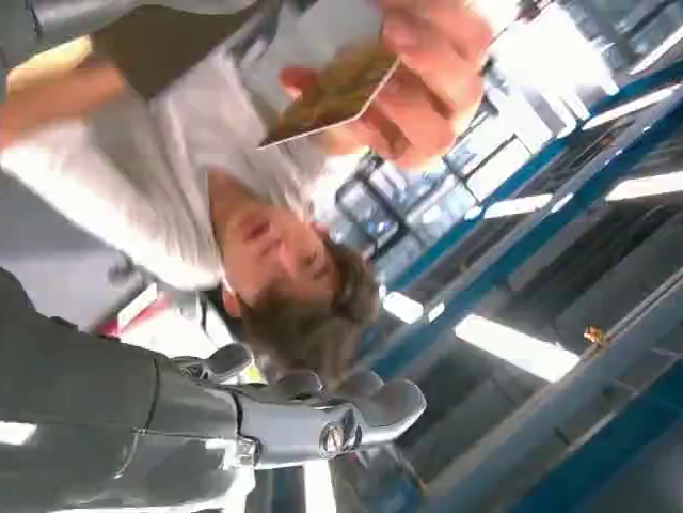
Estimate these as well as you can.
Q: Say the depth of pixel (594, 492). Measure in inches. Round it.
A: 82 inches or so.
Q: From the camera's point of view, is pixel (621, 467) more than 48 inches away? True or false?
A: True
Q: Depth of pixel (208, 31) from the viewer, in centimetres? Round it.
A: Roughly 29 centimetres.
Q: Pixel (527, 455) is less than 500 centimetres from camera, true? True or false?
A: True
